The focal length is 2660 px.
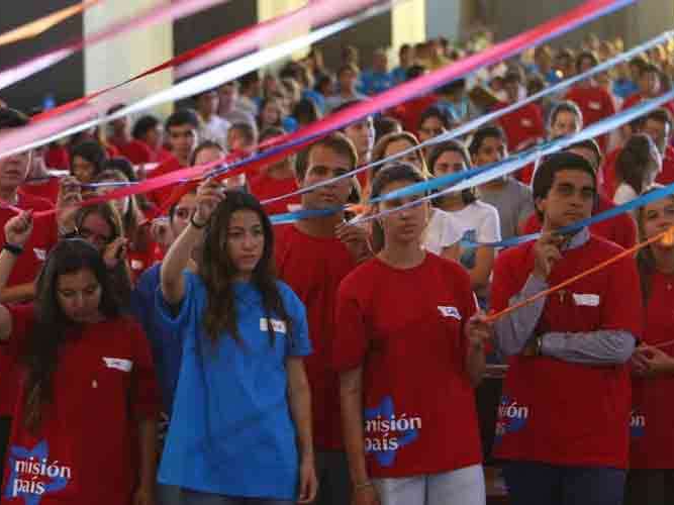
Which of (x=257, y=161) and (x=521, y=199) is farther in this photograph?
(x=521, y=199)

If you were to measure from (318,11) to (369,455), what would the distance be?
2.89 m

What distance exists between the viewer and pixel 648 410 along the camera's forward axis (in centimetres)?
947

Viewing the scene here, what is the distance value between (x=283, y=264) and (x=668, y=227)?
4.76ft

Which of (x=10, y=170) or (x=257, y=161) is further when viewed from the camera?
(x=10, y=170)

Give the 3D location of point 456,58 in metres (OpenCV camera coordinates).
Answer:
(1.64, -2.68, 36.69)

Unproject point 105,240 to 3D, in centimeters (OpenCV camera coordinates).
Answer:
(-83, -4, 958)

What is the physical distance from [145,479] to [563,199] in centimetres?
170

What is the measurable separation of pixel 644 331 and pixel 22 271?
7.31 ft

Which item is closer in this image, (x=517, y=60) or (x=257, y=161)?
(x=257, y=161)

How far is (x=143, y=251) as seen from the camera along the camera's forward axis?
40.0ft

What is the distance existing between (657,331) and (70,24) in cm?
1954

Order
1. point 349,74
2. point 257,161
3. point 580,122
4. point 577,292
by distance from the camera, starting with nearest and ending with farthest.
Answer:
1. point 257,161
2. point 577,292
3. point 580,122
4. point 349,74

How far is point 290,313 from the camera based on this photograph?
27.9 ft

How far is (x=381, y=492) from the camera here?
8.57 m

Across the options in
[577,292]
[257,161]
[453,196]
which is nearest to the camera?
[257,161]

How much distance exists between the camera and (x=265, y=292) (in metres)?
8.49

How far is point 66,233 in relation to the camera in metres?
9.34

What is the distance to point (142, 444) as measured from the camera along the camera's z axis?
8.92 m

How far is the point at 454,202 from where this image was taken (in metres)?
12.0

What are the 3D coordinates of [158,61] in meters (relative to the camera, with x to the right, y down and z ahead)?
(-2.27, -2.43, 33.82)

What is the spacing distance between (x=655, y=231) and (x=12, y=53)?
17056 mm

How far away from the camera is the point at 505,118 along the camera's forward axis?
2423cm
